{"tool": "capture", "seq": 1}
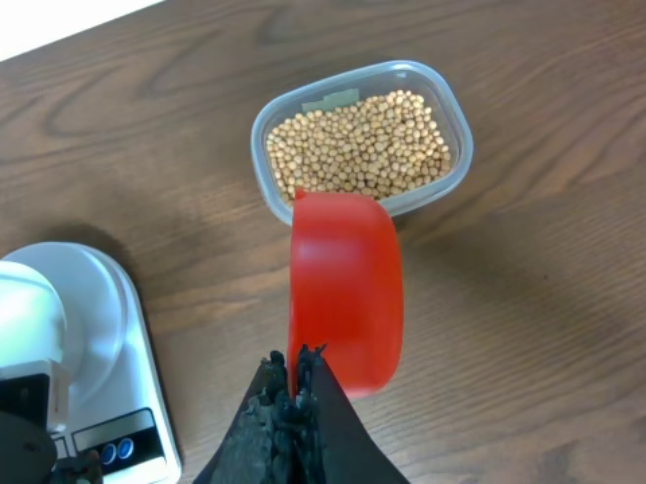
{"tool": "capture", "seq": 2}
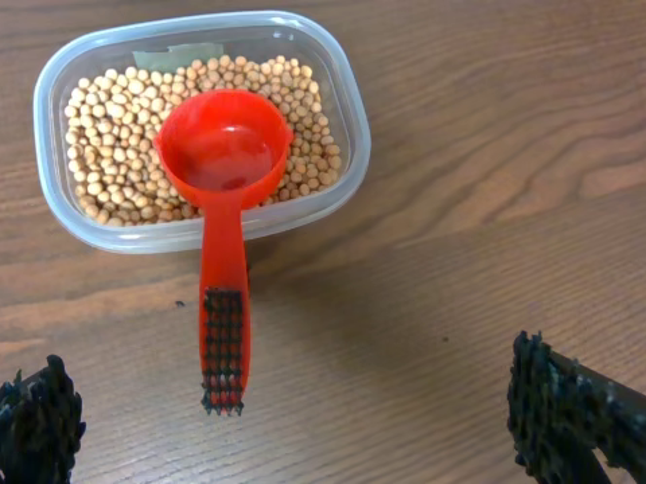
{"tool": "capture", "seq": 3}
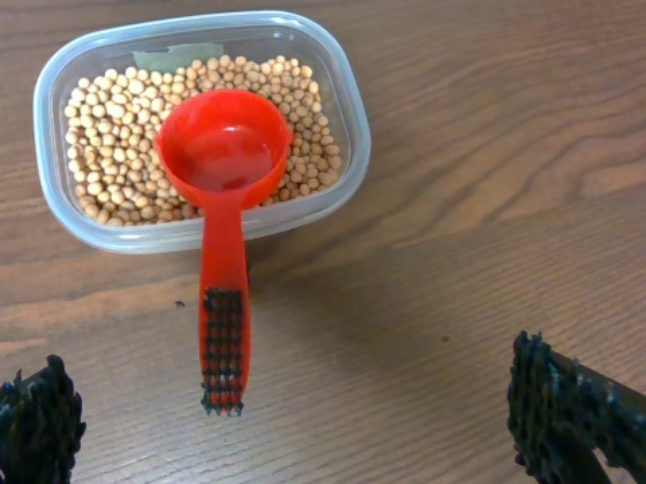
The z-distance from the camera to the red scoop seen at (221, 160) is 9.2 inches.
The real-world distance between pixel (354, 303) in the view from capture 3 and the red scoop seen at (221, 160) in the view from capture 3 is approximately 4.7 inches.
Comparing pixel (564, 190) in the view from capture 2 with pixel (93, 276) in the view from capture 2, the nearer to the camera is pixel (93, 276) in the view from capture 2.
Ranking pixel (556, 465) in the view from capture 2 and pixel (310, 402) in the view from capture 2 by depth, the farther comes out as pixel (310, 402) in the view from capture 2.
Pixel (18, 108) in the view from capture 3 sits 10.4 inches from the camera.
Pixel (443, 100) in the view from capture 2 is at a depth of 13.0 inches.
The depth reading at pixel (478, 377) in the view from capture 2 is 10.9 inches.
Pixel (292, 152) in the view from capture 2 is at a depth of 9.7 inches.
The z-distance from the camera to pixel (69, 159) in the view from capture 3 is 7.8 inches.
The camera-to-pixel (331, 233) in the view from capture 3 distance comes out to 11.2 inches.
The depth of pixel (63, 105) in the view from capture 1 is 17.0 inches.
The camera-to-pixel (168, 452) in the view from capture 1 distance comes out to 12.9 inches.
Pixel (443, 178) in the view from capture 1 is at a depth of 12.7 inches.
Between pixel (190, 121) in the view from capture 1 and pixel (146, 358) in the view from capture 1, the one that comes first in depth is pixel (146, 358) in the view from capture 1.
